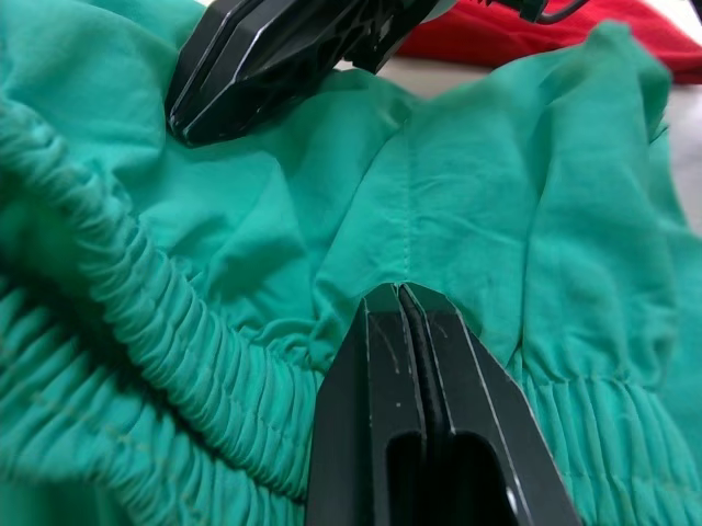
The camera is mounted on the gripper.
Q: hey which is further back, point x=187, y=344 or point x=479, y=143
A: Depth comparison of point x=187, y=344 and point x=479, y=143: the farther is point x=479, y=143.
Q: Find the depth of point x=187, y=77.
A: The z-distance from the camera to point x=187, y=77 is 10.3 cm.
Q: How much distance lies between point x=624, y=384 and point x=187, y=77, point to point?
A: The 3D distance between point x=624, y=384 and point x=187, y=77 comes to 11.8 cm.
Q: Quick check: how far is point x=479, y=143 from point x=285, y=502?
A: From point x=479, y=143 to point x=285, y=502 it is 10.2 cm.
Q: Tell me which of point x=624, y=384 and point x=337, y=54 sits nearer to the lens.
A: Checking point x=624, y=384 against point x=337, y=54, the one with less depth is point x=624, y=384.
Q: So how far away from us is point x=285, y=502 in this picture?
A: The distance between the lens and point x=285, y=502 is 7.0 cm.
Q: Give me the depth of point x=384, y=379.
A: From where the picture was taken, point x=384, y=379 is about 6.1 cm away.
